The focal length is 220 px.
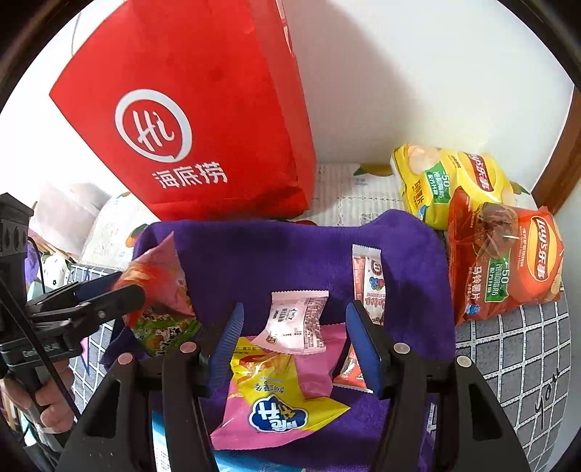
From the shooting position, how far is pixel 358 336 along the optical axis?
0.092 meters

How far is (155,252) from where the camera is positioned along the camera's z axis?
19.7cm

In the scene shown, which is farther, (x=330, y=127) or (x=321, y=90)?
(x=330, y=127)

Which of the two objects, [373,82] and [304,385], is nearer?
[304,385]

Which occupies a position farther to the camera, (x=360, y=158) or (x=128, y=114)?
(x=360, y=158)

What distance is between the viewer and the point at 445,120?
0.212 meters

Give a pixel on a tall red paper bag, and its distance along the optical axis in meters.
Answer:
(203, 127), 0.144 meters

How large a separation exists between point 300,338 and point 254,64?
0.611ft

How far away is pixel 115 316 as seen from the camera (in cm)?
11.0

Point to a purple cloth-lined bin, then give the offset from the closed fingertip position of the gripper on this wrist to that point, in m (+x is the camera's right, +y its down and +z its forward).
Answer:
(291, 247), offset (-0.005, -0.036, 0.084)

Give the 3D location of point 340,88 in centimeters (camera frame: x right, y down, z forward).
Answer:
(5.3, -18.5, 21.0)

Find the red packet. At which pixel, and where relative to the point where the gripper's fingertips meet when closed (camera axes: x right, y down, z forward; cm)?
(156, 280), offset (-14.0, -0.3, 6.3)

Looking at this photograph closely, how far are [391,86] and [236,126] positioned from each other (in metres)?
0.191

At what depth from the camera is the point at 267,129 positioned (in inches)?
5.82

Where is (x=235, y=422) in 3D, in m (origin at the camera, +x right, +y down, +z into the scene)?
(-0.040, 0.116, 0.111)

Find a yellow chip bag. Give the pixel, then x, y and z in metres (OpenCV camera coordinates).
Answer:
[447,182], at (0.154, -0.065, 0.181)

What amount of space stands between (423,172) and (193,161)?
22.6 cm

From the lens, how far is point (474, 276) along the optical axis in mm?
142

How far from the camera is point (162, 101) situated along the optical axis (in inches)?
4.67

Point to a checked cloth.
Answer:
(527,356)

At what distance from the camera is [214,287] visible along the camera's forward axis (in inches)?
8.98

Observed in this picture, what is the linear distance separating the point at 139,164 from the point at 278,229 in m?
0.166

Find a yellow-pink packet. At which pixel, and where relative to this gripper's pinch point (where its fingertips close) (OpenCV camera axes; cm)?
(276, 403), offset (-1.3, 6.2, -1.4)
